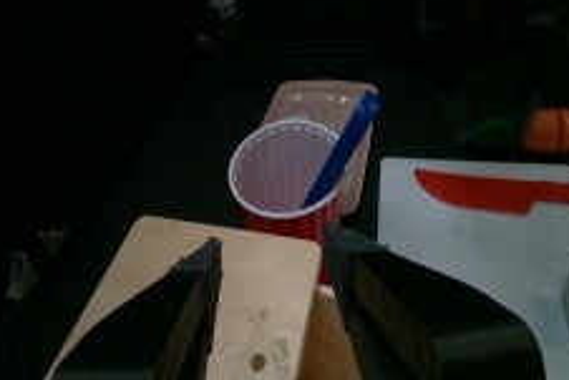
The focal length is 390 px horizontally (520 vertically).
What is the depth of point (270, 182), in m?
0.35
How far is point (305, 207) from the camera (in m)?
0.29
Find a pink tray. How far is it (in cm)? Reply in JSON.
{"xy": [331, 104], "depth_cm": 51.8}
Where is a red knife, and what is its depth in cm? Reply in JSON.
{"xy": [461, 192], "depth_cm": 38.2}
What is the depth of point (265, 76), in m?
0.59
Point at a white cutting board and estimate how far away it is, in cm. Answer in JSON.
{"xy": [519, 262], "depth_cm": 32.4}
